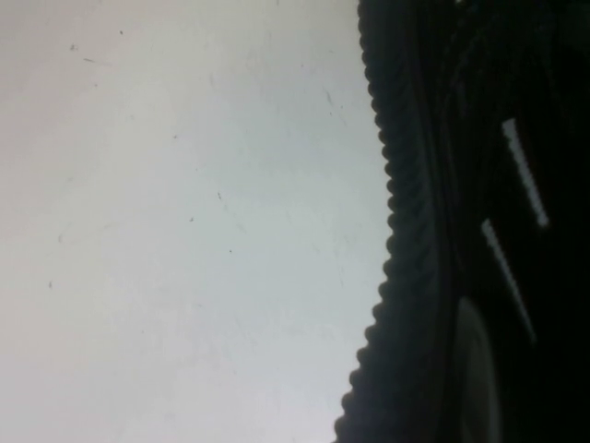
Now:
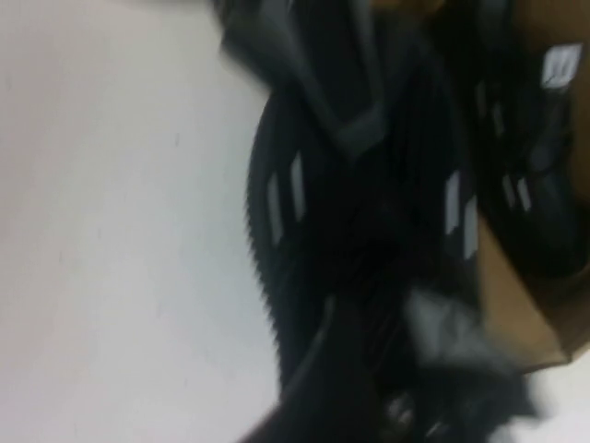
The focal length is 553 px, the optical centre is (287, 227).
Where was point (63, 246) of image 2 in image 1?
[69, 41]
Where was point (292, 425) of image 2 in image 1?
on the gripper
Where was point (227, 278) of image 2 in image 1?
[248, 127]
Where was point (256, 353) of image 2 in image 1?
[264, 217]
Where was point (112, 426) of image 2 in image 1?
[95, 255]
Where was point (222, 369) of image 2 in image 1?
[225, 224]
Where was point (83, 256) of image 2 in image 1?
[91, 58]
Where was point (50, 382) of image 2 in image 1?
[32, 191]
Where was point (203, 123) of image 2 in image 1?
out of view
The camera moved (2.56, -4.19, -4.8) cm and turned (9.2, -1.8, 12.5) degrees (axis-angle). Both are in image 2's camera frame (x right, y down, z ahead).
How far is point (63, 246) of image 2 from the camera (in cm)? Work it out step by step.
In image 1: (69, 41)
Lens distortion: small
Without the rotation = (69, 41) rotated by (-9.2, 1.8, -12.5) degrees = (71, 183)
Disparity in y = 183 - 246 = -63 px
Pixels from centre = 183 - 227 = -44 px
Depth = (focal length * move down - pixels from centre * move ahead) / disparity = (553 * (-4.19) - (-44) * (-4.8)) / (-63) = (-2317.07 - 211.2) / (-63) = -2528.27 / (-63) = 40.1 cm
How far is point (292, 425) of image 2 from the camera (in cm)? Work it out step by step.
In image 1: it moves with the camera, so can't triangulate
Depth by eye ≈ 4.5 cm
